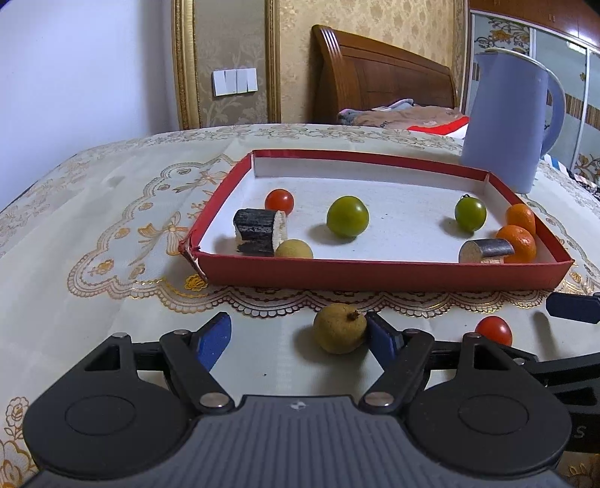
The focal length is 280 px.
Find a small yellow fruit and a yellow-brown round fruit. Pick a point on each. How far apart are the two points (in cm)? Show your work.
Small yellow fruit: at (292, 248), depth ≈ 18.5 cm
Yellow-brown round fruit: at (338, 327), depth ≈ 13.2 cm
Gap in the image plane ≈ 4.5 cm
Depth gap = 18.5 − 13.2 = 5.3 cm
Total distance = √(gap in the image plane² + depth gap²) = √(4.5² + 5.3²) = 7.0 cm
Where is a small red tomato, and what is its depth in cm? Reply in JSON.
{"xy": [492, 327], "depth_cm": 13.3}
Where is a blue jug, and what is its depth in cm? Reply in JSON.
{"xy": [507, 141], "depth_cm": 32.3}
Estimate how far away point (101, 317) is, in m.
0.161
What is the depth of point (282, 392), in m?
0.130
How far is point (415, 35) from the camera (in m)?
1.441
